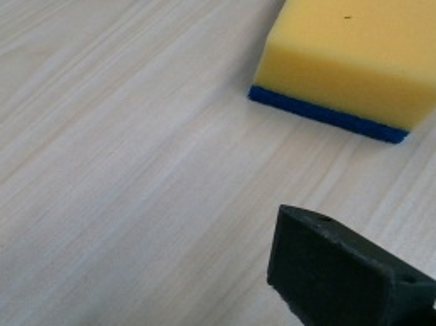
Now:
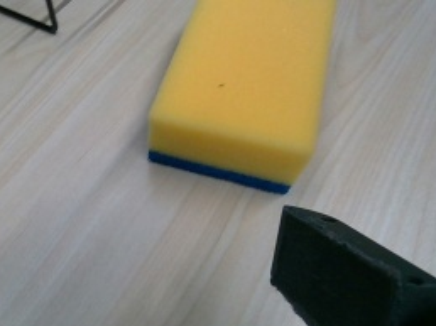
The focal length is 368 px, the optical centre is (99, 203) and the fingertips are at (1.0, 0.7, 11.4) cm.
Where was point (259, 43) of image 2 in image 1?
out of view
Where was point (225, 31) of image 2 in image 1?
out of view
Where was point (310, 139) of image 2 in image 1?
out of view
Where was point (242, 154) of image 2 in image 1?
[363, 90]
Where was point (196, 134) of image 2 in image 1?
[316, 63]
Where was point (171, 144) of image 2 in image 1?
[281, 77]
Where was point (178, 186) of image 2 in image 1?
[277, 127]
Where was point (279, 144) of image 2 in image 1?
[414, 76]
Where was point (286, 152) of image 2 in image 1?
[420, 86]
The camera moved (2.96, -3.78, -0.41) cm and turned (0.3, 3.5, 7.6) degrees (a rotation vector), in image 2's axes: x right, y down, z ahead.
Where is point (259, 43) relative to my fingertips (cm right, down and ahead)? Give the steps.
Match in image 1: out of view, so can't triangulate
Estimated depth: about 17.6 cm
Right of the camera = (x - centre x) * depth / focal length = (259 - 99) * 17.6 / 368 = 7.7 cm
Down from the camera = (y - centre y) * depth / focal length = (43 - 203) * 17.6 / 368 = -7.7 cm
From the fingertips = (right, down, depth) - fingertips = (7.7, -7.7, 17.6) - (1.0, 0.7, 11.4) = (6.7, -8.4, 6.2) cm
Between the fingers? no
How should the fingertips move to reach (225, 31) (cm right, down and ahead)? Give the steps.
Match in image 1: out of view, so can't triangulate
Estimated depth: about 18.2 cm
Right of the camera = (x - centre x) * depth / focal length = (225 - 99) * 18.2 / 368 = 6.2 cm
Down from the camera = (y - centre y) * depth / focal length = (31 - 203) * 18.2 / 368 = -8.5 cm
From the fingertips = (right, down, depth) - fingertips = (6.2, -8.5, 18.2) - (1.0, 0.7, 11.4) = (5.2, -9.2, 6.8) cm
Between the fingers? no
